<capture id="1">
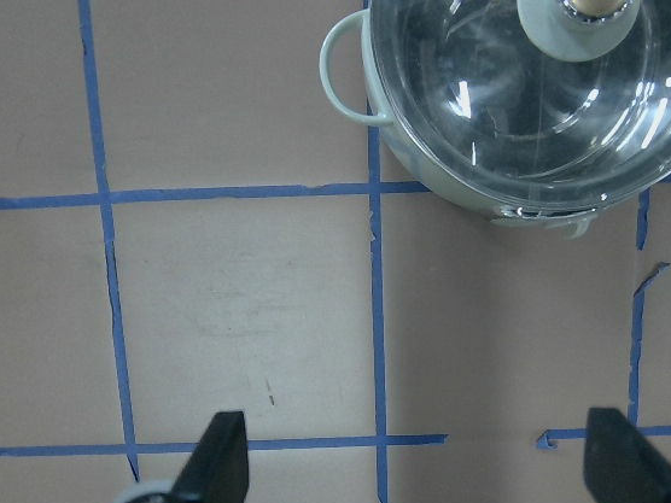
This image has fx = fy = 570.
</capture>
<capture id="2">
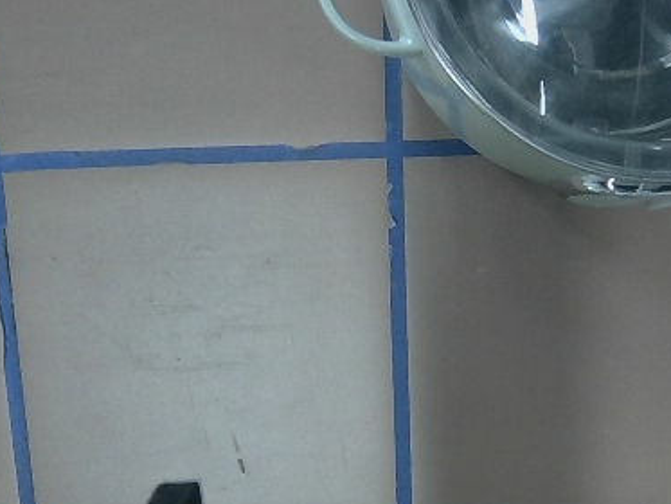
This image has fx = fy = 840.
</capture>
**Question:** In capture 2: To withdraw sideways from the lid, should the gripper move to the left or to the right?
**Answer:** Left

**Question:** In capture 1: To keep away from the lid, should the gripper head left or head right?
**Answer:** Left

